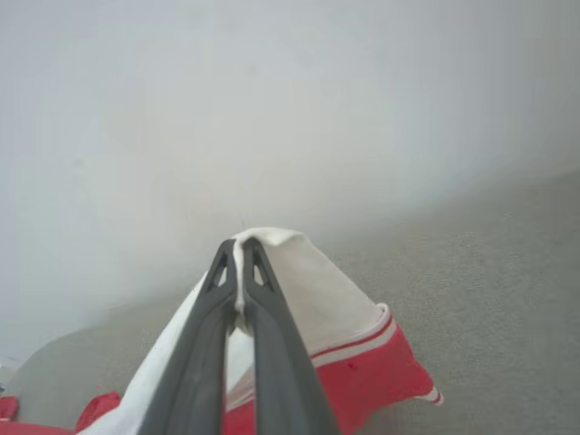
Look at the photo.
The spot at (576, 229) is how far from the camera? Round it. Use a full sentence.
The camera sees the spot at (576, 229) at a depth of 31 centimeters.

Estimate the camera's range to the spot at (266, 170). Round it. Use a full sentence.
The distance from the camera to the spot at (266, 170) is 50 centimeters.

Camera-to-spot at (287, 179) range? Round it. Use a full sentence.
From the lens, the spot at (287, 179) is about 51 centimeters away.

